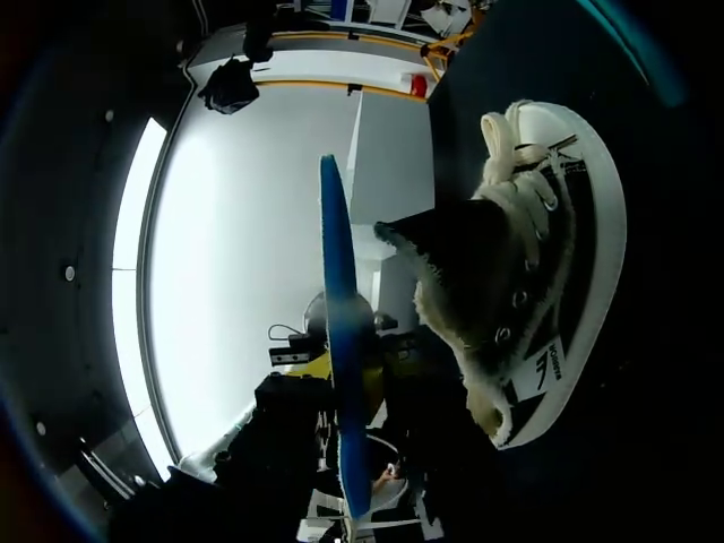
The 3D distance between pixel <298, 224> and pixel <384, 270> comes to 102 centimetres.
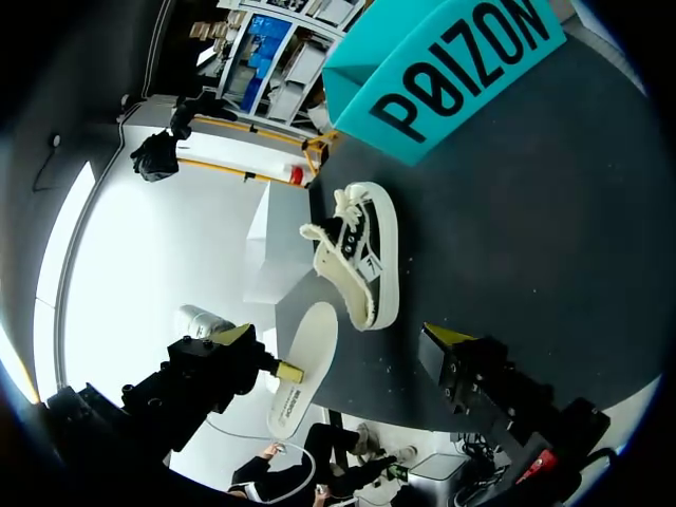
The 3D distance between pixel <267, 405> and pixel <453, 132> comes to 188 centimetres.
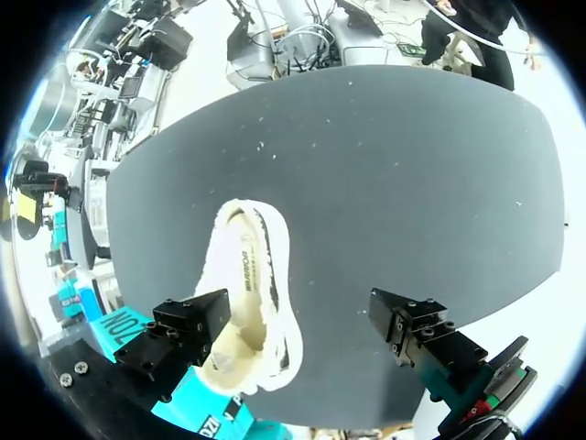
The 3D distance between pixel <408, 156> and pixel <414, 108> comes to 7 centimetres.
